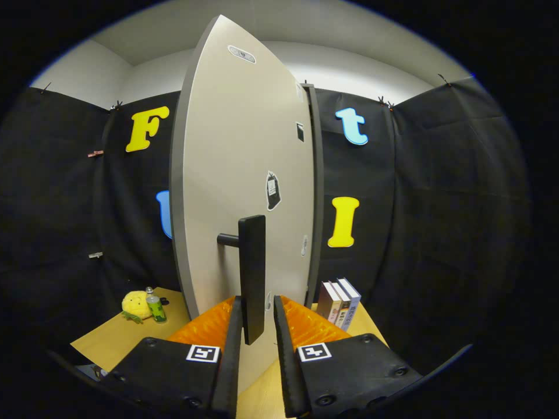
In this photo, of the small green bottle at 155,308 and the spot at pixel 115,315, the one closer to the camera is the small green bottle at 155,308.
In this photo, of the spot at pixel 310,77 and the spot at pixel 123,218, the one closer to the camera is the spot at pixel 123,218.
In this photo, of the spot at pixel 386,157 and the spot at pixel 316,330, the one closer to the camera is the spot at pixel 316,330.
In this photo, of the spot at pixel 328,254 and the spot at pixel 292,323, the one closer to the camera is the spot at pixel 292,323.
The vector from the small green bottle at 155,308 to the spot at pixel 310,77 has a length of 157.4 cm.
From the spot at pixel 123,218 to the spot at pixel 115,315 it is 73.1 cm.
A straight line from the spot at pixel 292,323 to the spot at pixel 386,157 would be 113.5 cm long.
